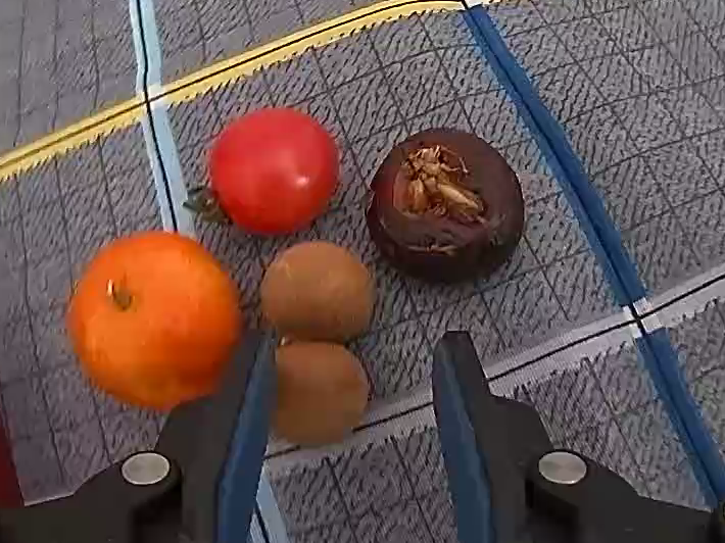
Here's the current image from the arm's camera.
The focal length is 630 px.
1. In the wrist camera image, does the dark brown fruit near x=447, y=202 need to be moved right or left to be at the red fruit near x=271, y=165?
Left.
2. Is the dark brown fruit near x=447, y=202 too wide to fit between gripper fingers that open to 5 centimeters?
No.
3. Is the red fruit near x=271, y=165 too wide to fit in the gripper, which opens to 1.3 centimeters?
Yes.
